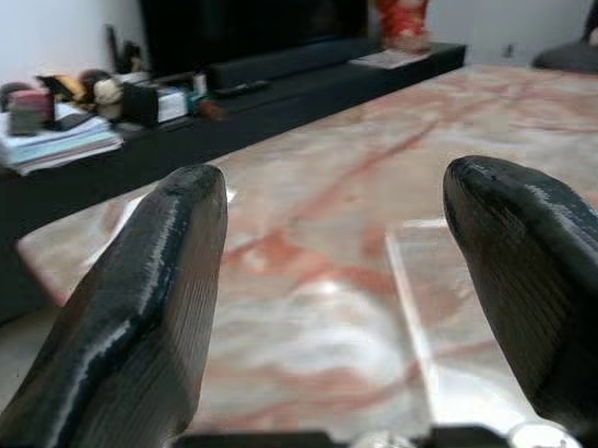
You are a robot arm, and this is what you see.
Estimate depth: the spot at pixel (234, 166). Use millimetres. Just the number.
460
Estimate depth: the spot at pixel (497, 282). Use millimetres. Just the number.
77
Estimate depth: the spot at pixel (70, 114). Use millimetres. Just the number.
971
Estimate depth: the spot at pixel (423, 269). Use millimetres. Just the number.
287
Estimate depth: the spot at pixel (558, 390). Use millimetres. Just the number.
65
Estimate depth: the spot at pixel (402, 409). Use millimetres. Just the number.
203
